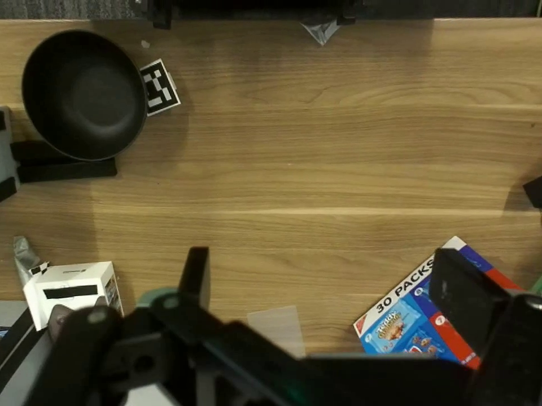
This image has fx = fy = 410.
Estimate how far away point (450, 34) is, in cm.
58.7
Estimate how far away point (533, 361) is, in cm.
8.6
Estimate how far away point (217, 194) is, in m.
0.681
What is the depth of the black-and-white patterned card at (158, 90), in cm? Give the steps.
Physical size: about 6.9 cm
Edge pixels: (150, 63), (164, 110)
Size in pixels = sqrt((164 - 150)^2 + (110 - 63)^2) = 49 px
Depth = focal length * physical size / size in pixels = 410 * 6.9 / 49 = 57.7 cm
